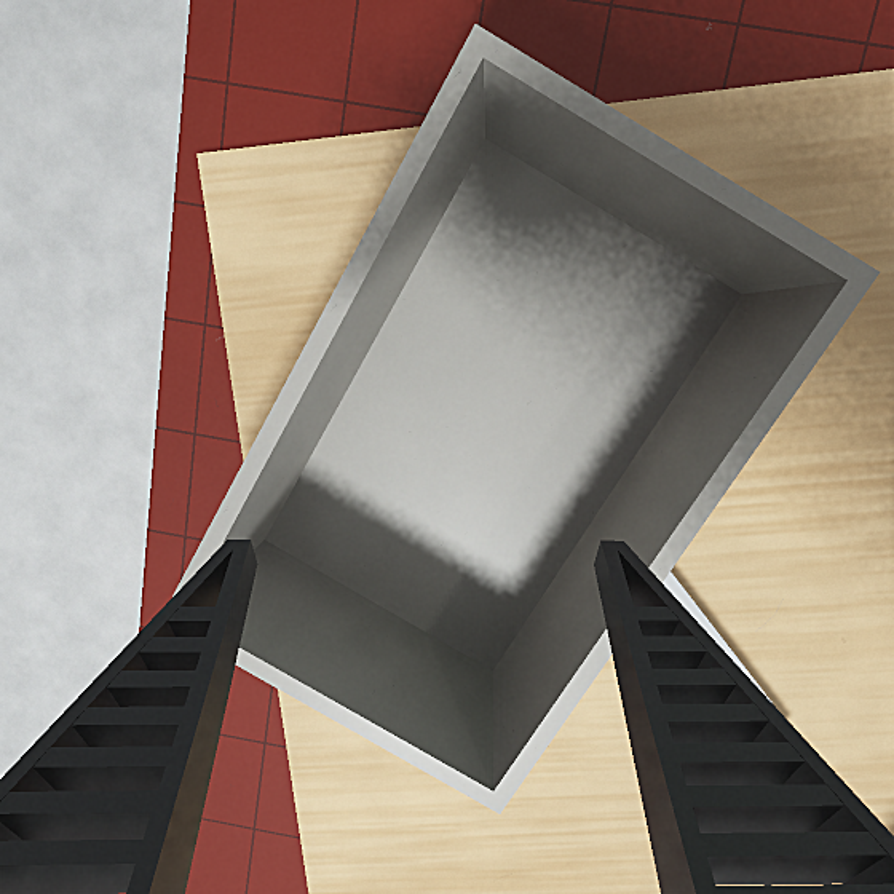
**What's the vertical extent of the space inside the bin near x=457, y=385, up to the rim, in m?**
roughly 0.078 metres

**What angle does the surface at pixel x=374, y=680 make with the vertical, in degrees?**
roughly 0°

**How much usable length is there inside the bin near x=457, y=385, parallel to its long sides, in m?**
roughly 0.191 metres

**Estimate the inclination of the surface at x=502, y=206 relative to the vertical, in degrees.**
roughly 90°

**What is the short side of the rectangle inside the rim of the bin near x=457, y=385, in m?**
roughly 0.118 metres

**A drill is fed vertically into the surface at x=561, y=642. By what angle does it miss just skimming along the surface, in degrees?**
roughly 0°

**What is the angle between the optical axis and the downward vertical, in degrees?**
roughly 11°

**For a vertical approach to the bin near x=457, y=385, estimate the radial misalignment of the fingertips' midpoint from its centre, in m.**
roughly 0.011 metres

